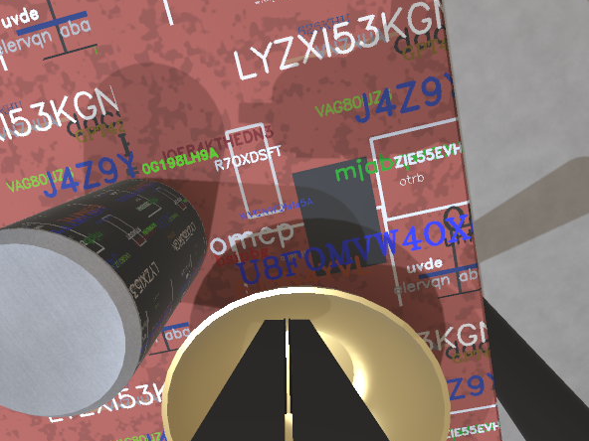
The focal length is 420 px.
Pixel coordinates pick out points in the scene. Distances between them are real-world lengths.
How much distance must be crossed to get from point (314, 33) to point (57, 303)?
173 millimetres

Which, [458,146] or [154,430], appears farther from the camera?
[154,430]

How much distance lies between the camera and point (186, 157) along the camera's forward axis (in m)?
0.236

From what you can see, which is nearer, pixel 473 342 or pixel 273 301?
pixel 273 301

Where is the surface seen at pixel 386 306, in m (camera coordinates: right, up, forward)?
(0.056, -0.052, 0.258)

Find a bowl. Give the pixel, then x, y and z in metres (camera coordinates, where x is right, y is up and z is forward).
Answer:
(354, 341), at (0.037, -0.074, 0.259)

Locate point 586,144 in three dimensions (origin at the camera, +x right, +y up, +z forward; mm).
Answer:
(696, 182, 1015)

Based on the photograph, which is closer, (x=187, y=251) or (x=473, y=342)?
(x=187, y=251)

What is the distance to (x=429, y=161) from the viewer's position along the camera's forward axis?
0.234 m

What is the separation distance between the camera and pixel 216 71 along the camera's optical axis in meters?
0.224

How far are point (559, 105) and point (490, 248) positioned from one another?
0.374 m

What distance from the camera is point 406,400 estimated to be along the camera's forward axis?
0.823 ft

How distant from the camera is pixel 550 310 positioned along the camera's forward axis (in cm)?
112.8

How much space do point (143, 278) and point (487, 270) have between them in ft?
3.621

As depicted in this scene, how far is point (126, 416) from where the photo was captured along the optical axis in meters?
0.283

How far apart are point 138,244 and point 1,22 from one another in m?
0.159

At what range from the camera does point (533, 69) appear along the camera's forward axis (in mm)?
973

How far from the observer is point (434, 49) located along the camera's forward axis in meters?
0.219

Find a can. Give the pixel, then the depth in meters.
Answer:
(78, 296), 0.139 meters
